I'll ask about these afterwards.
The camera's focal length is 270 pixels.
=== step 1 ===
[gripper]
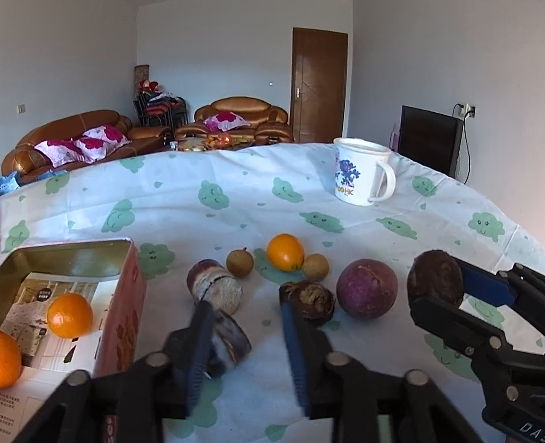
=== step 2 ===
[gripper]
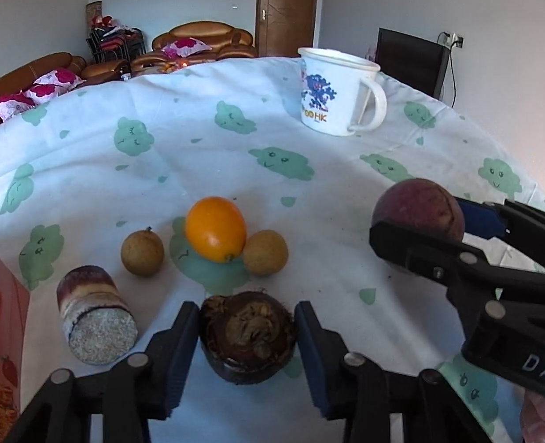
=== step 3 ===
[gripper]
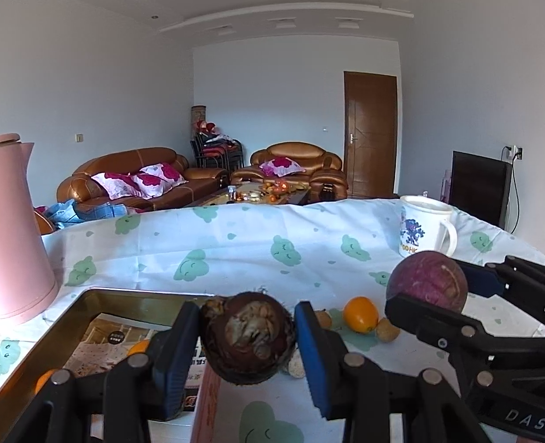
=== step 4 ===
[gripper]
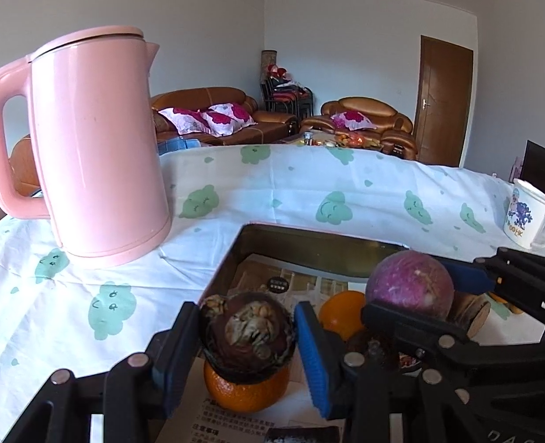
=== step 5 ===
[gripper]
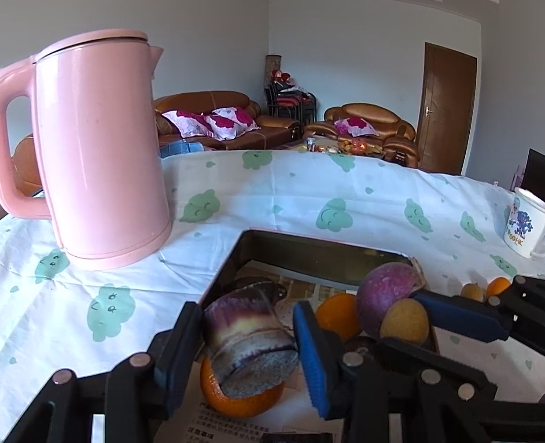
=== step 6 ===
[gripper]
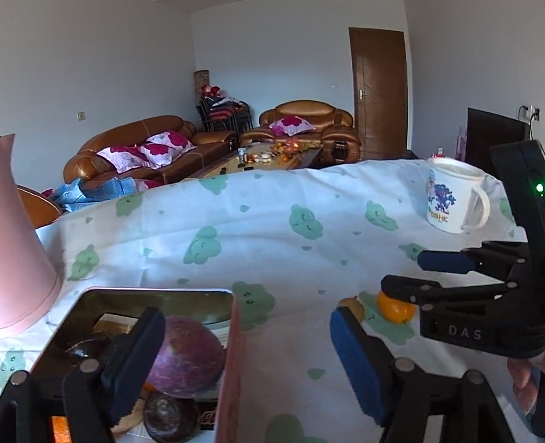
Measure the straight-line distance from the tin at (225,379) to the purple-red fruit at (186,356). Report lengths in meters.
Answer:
0.029 m
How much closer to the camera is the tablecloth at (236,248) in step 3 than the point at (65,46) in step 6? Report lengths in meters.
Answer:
1.267 m
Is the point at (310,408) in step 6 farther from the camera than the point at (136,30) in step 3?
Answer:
no
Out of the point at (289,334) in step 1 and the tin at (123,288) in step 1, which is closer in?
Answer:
the point at (289,334) in step 1
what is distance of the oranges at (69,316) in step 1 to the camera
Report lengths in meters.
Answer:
0.145 m
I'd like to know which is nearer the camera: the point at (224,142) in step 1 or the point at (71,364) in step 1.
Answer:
the point at (71,364) in step 1
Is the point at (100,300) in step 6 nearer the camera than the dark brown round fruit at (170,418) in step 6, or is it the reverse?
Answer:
the dark brown round fruit at (170,418) in step 6
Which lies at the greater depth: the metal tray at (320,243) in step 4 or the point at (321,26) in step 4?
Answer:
the point at (321,26) in step 4
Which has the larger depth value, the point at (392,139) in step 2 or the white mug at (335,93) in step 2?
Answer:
the point at (392,139) in step 2
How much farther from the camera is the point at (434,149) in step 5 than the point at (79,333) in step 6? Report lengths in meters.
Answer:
3.408 m
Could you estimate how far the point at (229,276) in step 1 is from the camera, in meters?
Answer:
0.199 m
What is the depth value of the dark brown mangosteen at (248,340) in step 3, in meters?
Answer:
0.096 m
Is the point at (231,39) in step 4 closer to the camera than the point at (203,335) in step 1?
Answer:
no
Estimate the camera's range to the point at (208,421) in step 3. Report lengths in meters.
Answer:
0.131 m
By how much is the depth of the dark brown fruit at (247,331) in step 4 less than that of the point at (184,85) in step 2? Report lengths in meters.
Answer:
0.197 m
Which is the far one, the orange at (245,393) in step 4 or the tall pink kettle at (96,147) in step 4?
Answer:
the tall pink kettle
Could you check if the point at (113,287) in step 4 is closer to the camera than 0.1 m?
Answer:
no
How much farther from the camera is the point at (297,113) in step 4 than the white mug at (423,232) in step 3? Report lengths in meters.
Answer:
3.388 m
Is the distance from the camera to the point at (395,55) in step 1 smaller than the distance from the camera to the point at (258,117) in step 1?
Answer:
yes
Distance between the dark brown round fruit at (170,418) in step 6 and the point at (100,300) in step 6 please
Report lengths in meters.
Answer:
0.142 m
